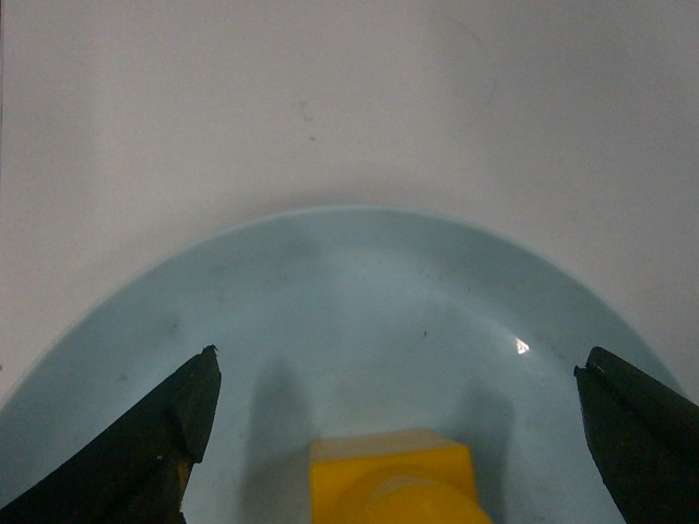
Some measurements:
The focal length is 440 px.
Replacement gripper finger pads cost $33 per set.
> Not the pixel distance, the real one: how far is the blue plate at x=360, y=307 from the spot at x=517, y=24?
~13.3 centimetres
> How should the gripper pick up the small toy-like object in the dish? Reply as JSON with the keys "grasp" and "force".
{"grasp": "close both fingers on opposite sides", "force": "gentle but firm"}
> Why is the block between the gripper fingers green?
It isn't green; it's yellow.
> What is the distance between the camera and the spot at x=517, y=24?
~17.4 centimetres
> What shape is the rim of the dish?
The rim of the dish is rounded, forming a smooth curve.
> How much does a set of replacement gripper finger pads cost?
$33 per set
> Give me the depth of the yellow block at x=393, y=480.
~7.6 centimetres
